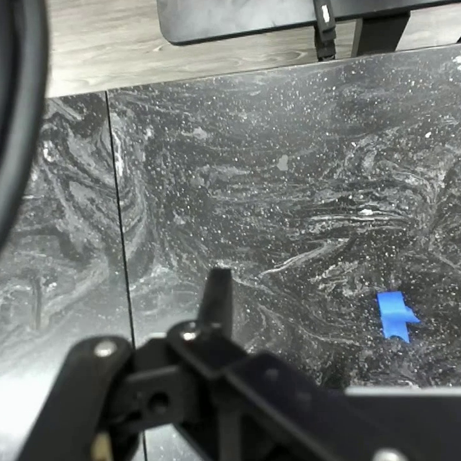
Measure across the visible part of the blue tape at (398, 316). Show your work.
Real size ~ 3.4 cm
Edges: (381, 320), (414, 314)
Size in the image = sqrt((414 - 381)**2 + (320 - 314)**2) = 34 px
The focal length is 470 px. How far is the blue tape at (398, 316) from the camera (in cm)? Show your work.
Distance = focal length * real size / size in the image = 470 * 3.4 / 34 = 47.0 cm
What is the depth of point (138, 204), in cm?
51.1
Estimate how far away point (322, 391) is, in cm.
8.8
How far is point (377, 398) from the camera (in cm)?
9.5
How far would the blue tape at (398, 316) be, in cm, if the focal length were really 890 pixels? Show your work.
Distance = focal length * real size / size in the image = 890 * 3.4 / 34 = 89.0 cm
